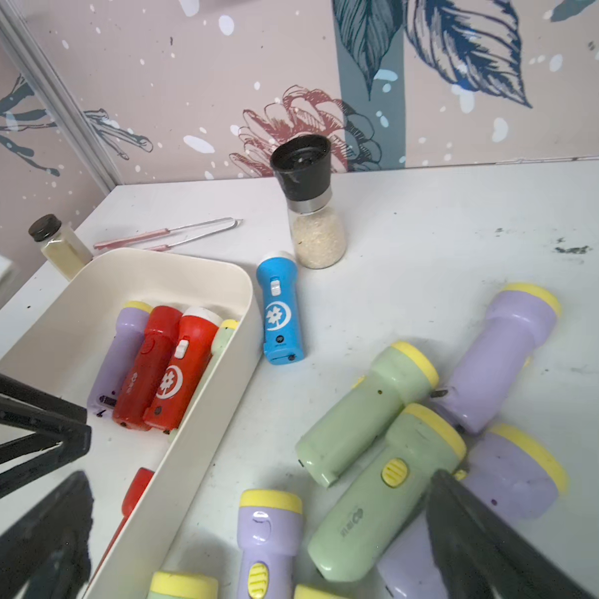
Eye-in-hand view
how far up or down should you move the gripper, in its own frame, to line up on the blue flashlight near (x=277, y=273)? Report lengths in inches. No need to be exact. down 2
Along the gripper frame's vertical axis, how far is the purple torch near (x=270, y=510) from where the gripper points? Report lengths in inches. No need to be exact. down 5
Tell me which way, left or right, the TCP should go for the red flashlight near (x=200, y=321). left
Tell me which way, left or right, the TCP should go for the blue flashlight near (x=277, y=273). right
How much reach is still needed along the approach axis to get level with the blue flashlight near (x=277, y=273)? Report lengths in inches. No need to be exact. 11
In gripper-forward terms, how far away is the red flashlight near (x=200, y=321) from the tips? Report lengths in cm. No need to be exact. 24
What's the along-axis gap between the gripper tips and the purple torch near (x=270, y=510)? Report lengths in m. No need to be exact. 0.08
